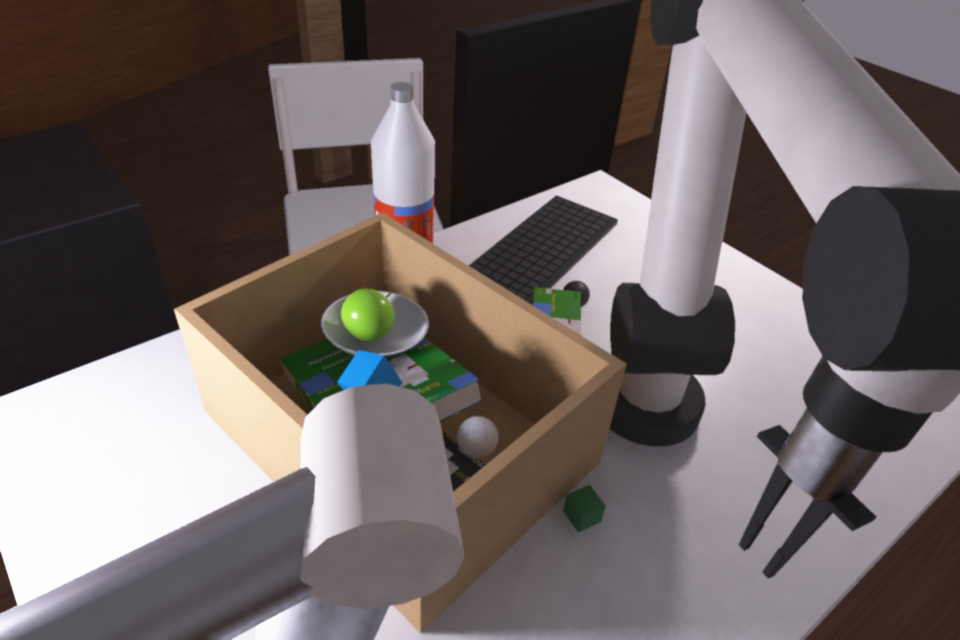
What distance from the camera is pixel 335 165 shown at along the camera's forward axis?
3064 millimetres

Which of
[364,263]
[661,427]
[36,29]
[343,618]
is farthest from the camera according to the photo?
[36,29]

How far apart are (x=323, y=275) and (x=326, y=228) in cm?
114.6

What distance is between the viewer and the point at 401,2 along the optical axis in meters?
5.02

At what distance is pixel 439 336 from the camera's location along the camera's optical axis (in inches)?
38.08

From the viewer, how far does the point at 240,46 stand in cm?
410.2

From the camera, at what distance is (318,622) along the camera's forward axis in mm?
445

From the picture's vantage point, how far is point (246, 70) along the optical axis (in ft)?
12.99

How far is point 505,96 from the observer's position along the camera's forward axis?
95.43 inches

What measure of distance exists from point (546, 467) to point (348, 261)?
391 mm

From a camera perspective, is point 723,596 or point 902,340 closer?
point 902,340

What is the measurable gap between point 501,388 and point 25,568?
557mm

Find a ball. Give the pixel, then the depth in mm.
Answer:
[477, 437], 736 mm

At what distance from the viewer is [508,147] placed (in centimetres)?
257.3

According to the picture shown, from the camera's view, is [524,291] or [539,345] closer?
[539,345]

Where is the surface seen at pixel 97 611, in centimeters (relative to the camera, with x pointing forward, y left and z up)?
(34.8, 18.9, -14.4)

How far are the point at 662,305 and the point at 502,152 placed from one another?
1.87 metres

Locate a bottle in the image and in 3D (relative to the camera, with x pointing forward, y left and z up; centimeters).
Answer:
[404, 164], at (95.0, 10.2, 21.0)

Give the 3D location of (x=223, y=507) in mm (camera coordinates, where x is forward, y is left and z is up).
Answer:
(388, 141, -103)
